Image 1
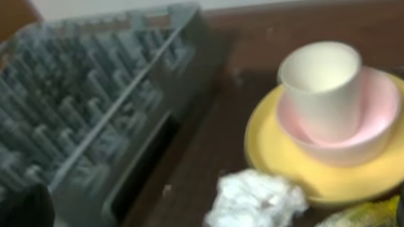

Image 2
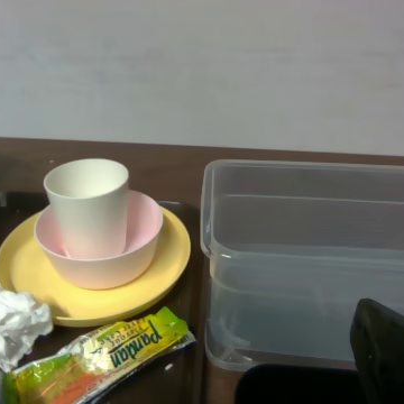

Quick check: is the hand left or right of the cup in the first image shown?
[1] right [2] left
[2]
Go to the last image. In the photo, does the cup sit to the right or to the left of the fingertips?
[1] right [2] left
[2]
